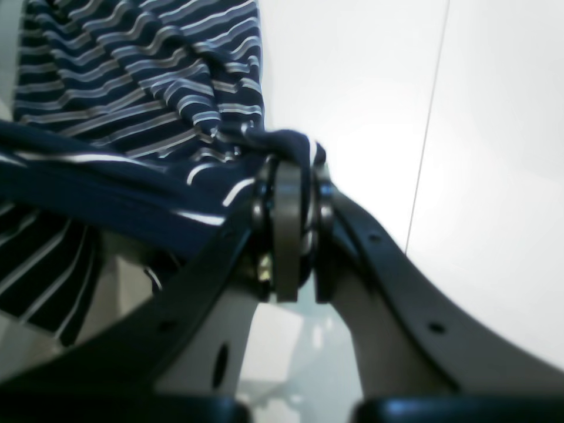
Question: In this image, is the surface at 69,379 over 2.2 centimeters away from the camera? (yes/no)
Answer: yes

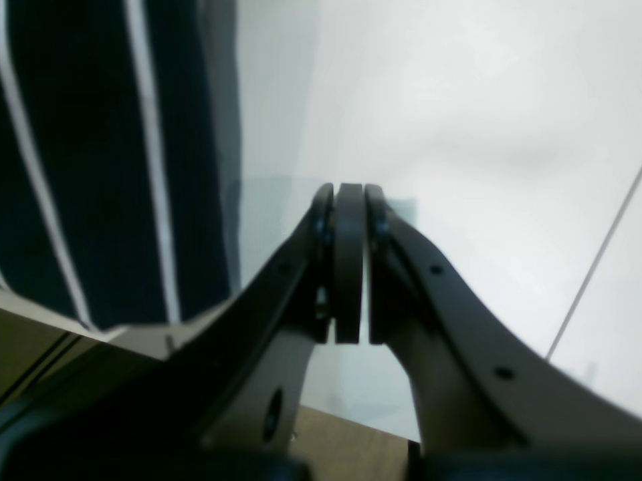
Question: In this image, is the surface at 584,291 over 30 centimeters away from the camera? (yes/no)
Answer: no

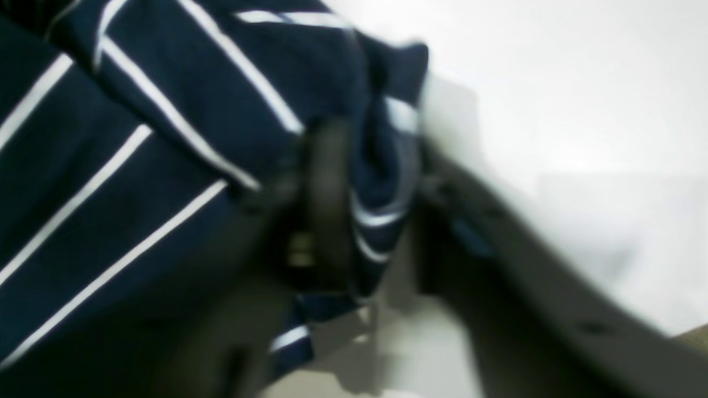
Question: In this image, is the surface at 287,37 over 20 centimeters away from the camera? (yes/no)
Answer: no

